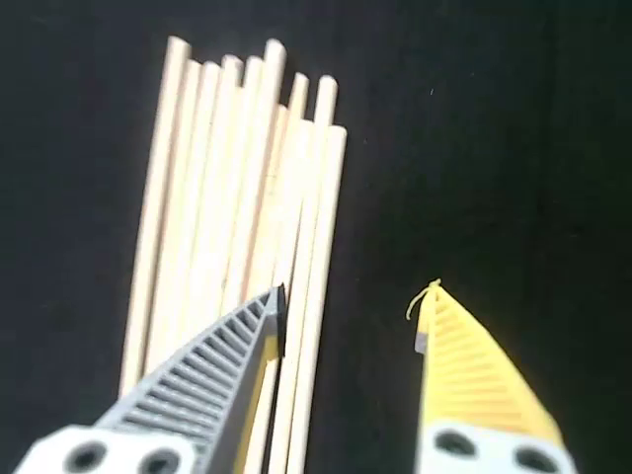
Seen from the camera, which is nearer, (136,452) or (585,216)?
(136,452)

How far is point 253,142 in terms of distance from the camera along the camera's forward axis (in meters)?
0.158

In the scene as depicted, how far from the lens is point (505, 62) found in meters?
0.144

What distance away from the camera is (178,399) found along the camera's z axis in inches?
3.46

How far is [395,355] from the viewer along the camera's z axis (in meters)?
0.151

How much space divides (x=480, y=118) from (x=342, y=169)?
0.155ft

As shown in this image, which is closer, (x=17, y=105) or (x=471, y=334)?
(x=471, y=334)

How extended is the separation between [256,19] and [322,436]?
0.148 m

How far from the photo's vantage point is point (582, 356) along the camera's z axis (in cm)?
14.1

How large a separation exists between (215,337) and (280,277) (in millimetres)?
52

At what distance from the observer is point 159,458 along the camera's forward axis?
0.071 m

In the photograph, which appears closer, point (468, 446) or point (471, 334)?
point (468, 446)

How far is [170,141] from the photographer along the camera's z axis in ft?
0.538

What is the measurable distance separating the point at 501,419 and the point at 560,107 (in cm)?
10.4

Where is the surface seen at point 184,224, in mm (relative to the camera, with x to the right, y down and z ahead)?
(-44, -3, 163)

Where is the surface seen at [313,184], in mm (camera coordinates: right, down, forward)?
(3, -16, 154)

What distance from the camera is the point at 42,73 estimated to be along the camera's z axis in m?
0.173

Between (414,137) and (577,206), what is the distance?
55mm

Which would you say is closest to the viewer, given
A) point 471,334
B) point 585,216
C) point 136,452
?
point 136,452

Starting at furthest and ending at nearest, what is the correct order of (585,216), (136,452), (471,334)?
(585,216) > (471,334) > (136,452)

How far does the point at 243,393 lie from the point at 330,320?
63 mm

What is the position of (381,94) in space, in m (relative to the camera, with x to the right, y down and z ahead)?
(0.026, -0.046, 0.151)

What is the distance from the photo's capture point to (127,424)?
0.267 feet
